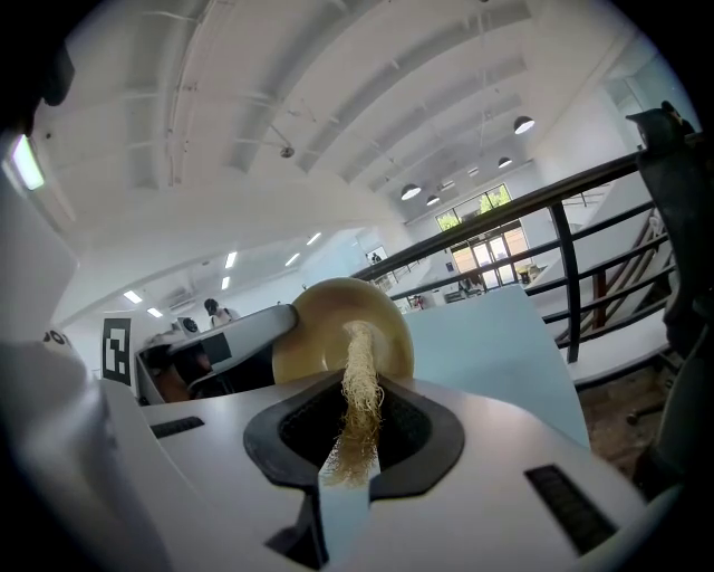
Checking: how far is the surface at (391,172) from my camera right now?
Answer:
4.38 metres.
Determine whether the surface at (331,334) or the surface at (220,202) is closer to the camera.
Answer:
The surface at (331,334).
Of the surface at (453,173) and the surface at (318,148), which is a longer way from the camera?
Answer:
The surface at (453,173).
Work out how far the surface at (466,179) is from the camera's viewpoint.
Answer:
4.49 metres.
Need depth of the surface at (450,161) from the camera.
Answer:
4.17 metres.
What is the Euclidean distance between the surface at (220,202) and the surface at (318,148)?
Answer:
2.13 metres.
